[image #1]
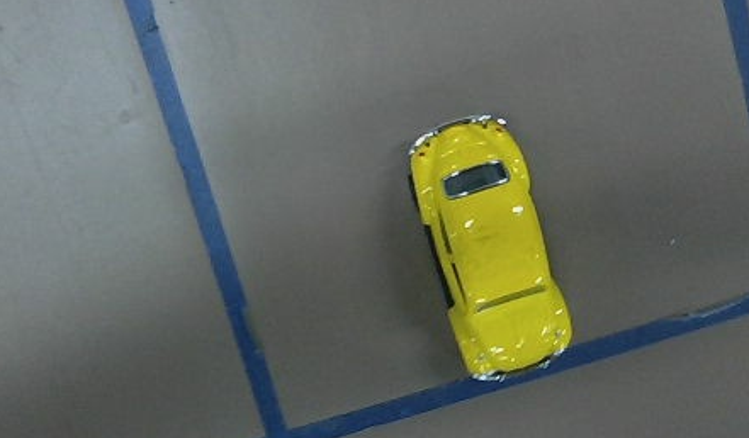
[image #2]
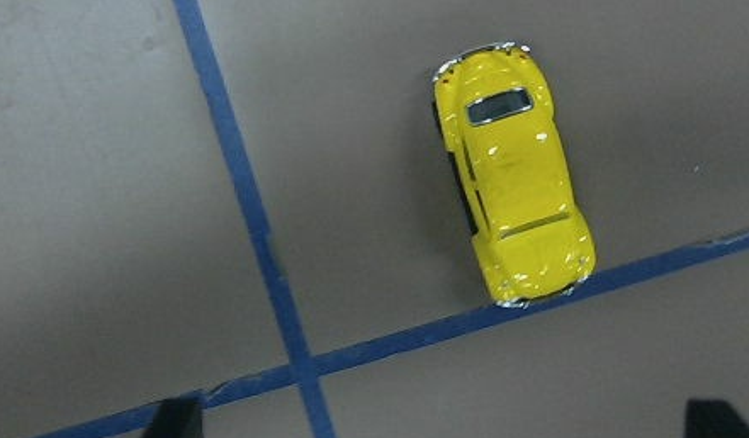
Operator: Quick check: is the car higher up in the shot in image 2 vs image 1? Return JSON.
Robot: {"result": "yes"}
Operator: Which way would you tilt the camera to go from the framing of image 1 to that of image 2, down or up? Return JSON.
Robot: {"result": "down"}
